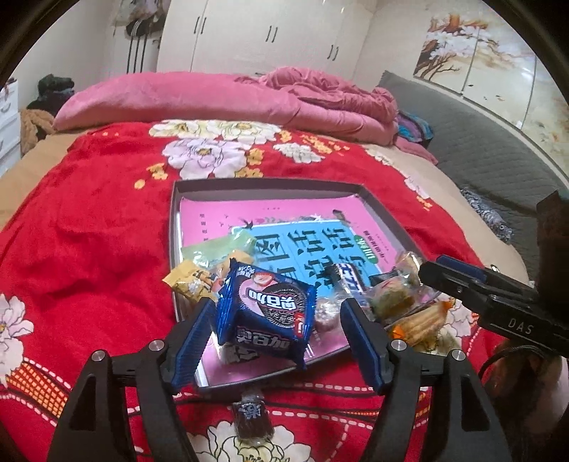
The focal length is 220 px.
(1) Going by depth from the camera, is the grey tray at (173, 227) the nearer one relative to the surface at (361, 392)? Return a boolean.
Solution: False
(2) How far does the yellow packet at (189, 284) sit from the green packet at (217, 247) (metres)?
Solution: 0.073 m
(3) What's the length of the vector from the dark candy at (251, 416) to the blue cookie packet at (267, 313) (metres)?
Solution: 0.074 m
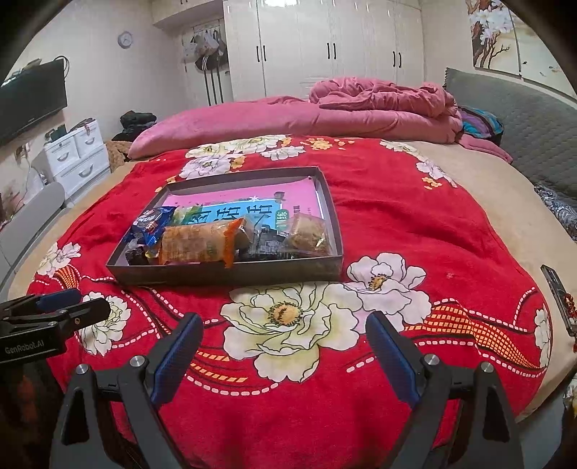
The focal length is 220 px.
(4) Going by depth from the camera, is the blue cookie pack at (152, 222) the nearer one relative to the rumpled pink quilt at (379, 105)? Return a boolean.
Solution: True
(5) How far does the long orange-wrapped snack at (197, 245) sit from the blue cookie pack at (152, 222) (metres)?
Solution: 0.105 m
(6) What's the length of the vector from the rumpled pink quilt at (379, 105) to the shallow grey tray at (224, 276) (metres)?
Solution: 0.856 m
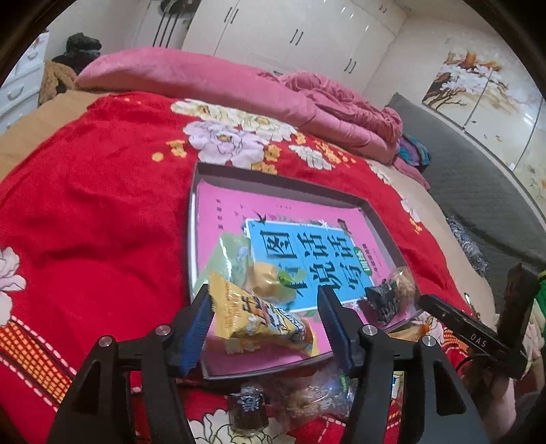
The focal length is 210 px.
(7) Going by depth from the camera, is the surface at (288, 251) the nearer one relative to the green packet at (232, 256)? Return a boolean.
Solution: False
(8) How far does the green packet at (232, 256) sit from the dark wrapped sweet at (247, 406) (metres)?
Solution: 0.134 m
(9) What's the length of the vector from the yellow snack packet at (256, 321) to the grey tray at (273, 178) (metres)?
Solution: 0.215 m
